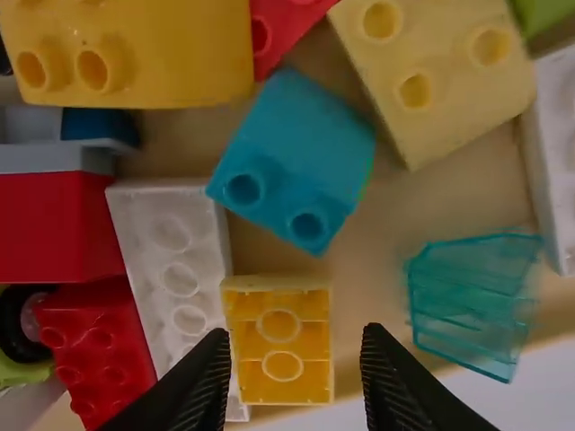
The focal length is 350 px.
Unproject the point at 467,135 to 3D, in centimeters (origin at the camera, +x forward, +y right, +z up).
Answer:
(8.8, 4.3, 2.1)

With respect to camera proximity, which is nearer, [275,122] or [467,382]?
[275,122]

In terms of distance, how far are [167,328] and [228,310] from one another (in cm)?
2.8

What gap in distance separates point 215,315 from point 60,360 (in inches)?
2.07

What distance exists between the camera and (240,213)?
80 mm

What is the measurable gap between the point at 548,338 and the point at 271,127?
117mm

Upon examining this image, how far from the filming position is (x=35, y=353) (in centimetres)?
11.6

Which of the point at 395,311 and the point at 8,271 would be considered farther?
the point at 395,311

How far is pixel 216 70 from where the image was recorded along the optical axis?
0.074m

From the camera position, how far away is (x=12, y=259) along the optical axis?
0.094m

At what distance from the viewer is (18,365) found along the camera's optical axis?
11.3cm

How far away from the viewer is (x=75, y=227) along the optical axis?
0.093 m

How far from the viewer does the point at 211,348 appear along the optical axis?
78 millimetres

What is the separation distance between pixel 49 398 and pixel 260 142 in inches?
5.17

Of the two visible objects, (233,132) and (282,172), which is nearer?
(282,172)

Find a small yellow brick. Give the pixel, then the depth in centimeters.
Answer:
(280, 345), 11.1 centimeters

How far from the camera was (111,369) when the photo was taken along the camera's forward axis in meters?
0.116

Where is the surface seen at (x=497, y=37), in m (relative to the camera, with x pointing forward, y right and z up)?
(0.072, 0.042, 0.038)
